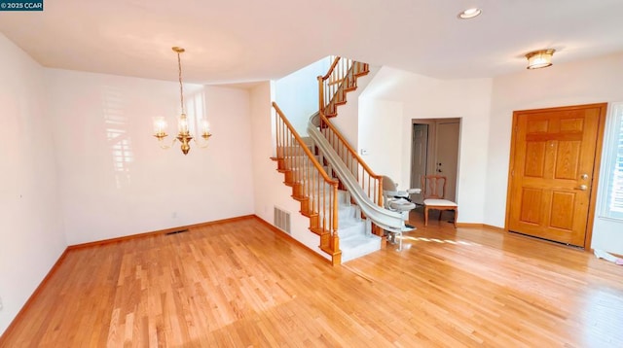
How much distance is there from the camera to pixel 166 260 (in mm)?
3516

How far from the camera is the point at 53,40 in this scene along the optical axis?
2.55 metres

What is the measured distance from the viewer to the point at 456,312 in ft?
7.79

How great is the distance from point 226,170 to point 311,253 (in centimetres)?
255

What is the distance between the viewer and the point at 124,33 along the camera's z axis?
2.40 meters

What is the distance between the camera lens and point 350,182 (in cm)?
412

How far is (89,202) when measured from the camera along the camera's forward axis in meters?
3.93

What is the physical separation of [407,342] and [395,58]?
3045mm

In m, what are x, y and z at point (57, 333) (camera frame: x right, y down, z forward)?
(-2.15, 1.35, 2.17)

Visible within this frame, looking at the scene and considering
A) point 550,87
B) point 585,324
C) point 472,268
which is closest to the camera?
point 585,324

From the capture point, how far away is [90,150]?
12.7 ft

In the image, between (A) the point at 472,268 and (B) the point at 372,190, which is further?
(B) the point at 372,190

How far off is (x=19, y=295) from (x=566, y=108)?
22.9 ft

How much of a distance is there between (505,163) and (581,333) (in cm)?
302

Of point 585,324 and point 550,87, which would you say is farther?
point 550,87

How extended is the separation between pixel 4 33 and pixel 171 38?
1.49 meters

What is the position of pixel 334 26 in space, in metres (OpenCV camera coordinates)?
(0.21, -1.32, 2.30)

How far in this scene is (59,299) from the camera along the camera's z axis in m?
2.64

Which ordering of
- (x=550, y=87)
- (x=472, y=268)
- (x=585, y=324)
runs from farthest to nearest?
(x=550, y=87)
(x=472, y=268)
(x=585, y=324)

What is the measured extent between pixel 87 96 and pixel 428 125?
22.1 feet

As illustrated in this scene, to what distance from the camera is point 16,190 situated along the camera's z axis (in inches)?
97.9

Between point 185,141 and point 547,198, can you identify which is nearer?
point 185,141

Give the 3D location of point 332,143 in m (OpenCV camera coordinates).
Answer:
(0.39, -0.57, 4.79)
